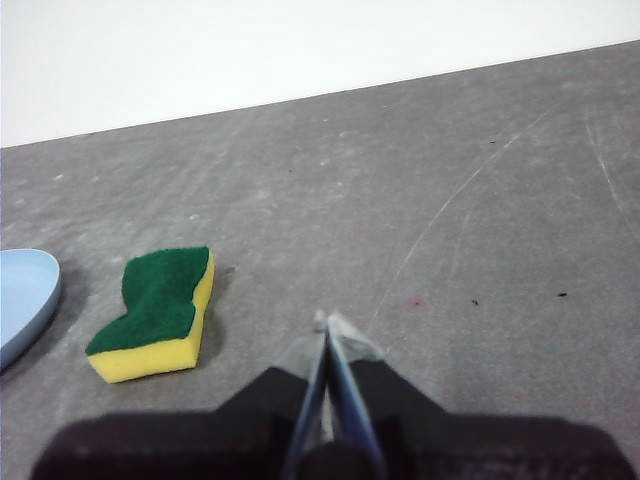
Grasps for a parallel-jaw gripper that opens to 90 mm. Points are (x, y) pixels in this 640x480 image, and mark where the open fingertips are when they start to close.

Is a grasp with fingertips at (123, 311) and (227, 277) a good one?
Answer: Yes

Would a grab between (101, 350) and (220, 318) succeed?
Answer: Yes

